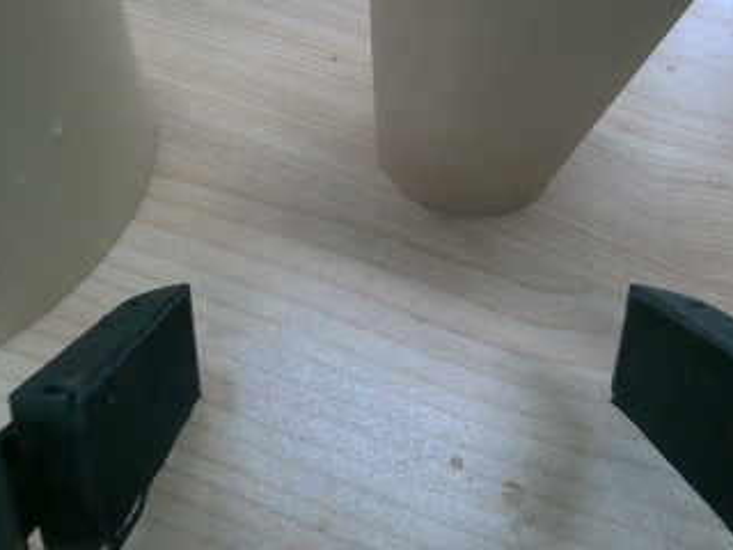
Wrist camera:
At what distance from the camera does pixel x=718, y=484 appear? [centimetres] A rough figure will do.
7
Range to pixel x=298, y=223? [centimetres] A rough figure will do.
13
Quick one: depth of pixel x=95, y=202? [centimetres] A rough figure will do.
11
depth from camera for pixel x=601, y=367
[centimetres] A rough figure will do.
12
